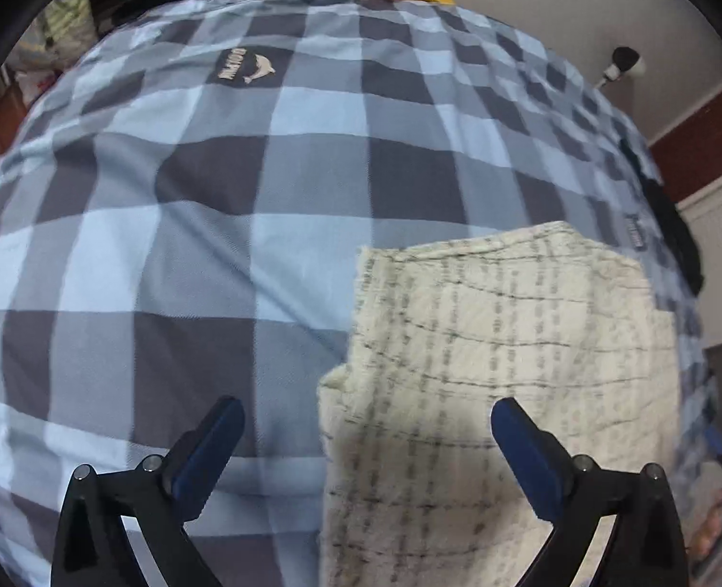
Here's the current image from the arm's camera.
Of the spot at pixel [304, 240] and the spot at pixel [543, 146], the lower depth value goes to the spot at pixel [304, 240].
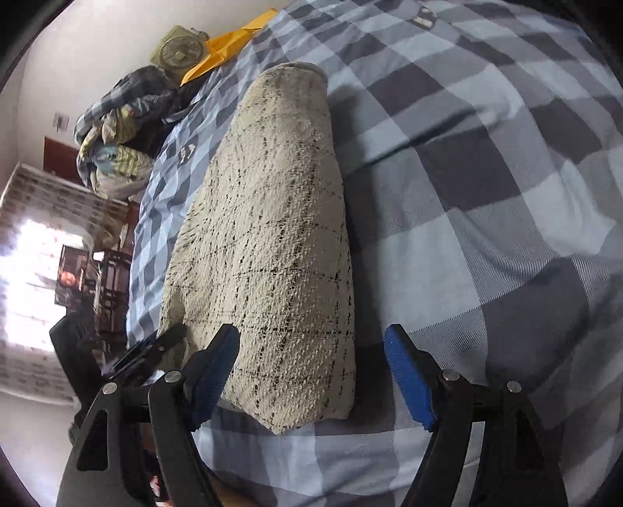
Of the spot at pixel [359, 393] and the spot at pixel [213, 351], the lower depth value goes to the spot at pixel [213, 351].
